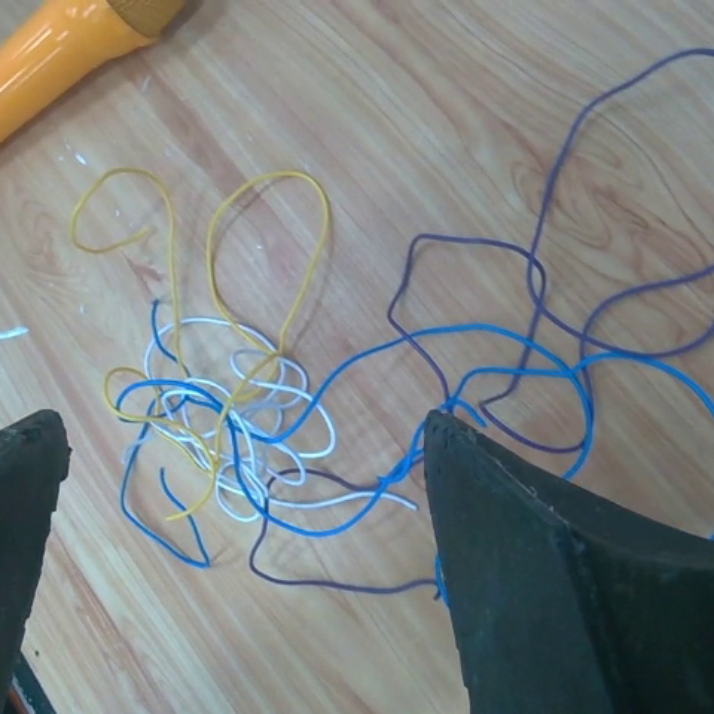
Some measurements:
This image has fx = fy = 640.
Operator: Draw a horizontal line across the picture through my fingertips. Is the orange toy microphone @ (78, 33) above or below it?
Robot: above
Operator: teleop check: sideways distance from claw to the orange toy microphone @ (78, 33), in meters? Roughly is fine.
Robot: 0.08 m left
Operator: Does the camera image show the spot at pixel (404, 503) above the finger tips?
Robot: no
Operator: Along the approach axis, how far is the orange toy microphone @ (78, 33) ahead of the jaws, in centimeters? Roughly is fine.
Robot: 21 cm
